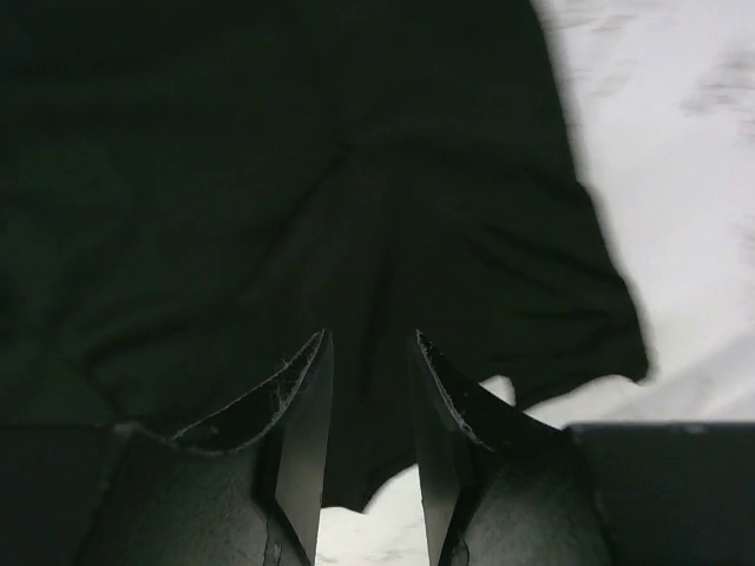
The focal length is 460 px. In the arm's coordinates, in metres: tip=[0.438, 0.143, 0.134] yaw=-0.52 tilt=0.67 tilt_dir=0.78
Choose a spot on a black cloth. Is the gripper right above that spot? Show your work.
Black cloth: at (237, 177)
Where the gripper would land: (329, 278)
Error right in the picture ≈ -0.045 m
Error up in the picture ≈ 0.055 m
Picture right, in the arm's axes = (cos(yaw), sin(yaw)) = (cos(-0.52), sin(-0.52)) = (0.868, -0.497)
Picture up, in the arm's axes = (-sin(yaw), cos(yaw)) = (0.497, 0.868)
Move = error right · picture right + error up · picture up = -0.045 · (0.868, -0.497) + 0.055 · (0.497, 0.868) = (-0.012, 0.070) m
Goal = tip + move = (0.438, 0.143) + (-0.012, 0.070) = (0.426, 0.213) m
Distance to move = √((-0.012)² + 0.070²) = 0.071 m
Lined up (within 0.02 m)? 0.071 ≥ 0.02, so no
